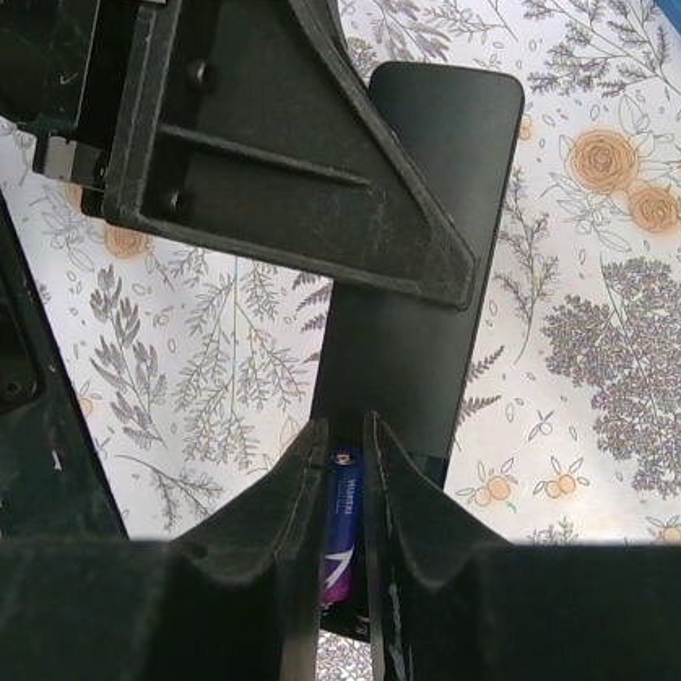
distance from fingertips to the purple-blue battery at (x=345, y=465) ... 14 millimetres
